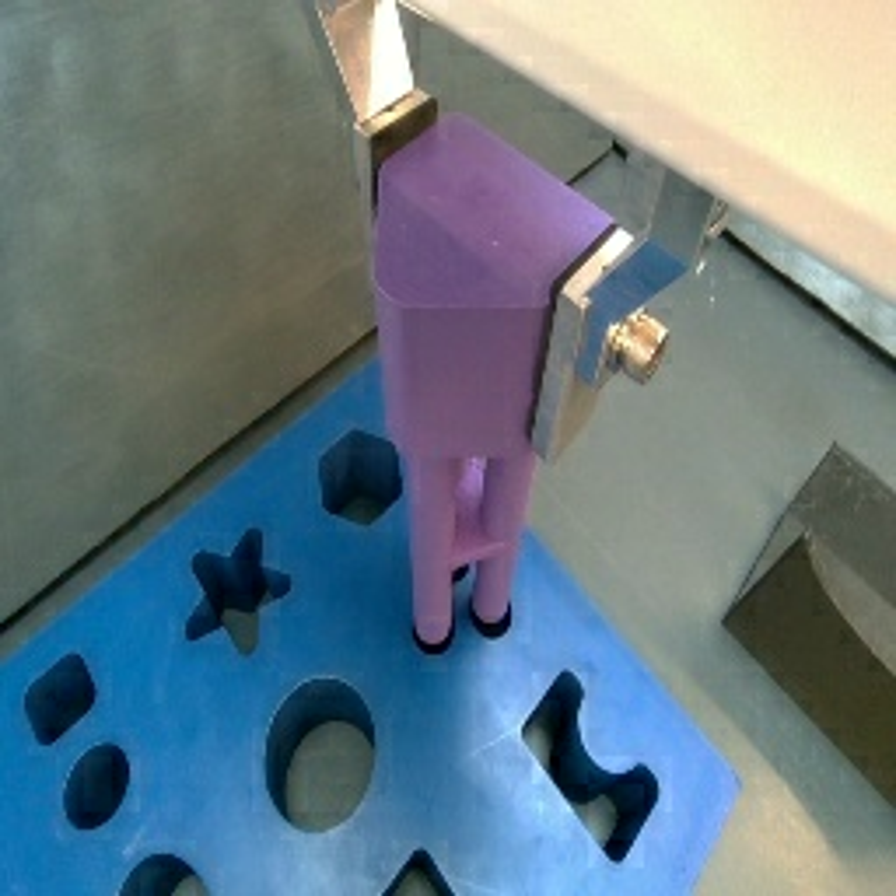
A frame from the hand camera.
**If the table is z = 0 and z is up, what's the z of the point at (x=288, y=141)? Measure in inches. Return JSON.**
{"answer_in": 3.0}

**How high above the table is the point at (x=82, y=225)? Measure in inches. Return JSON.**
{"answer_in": 3.3}

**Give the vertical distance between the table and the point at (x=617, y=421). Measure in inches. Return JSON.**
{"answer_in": 0.0}

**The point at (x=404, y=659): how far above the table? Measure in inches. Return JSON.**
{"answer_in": 1.8}

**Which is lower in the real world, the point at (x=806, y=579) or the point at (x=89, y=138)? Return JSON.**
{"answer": "point at (x=806, y=579)"}

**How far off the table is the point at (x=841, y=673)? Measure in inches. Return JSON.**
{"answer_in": 1.4}

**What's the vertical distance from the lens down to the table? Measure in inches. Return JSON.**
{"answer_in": 10.8}

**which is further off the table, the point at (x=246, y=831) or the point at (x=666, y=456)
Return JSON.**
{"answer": "point at (x=246, y=831)"}

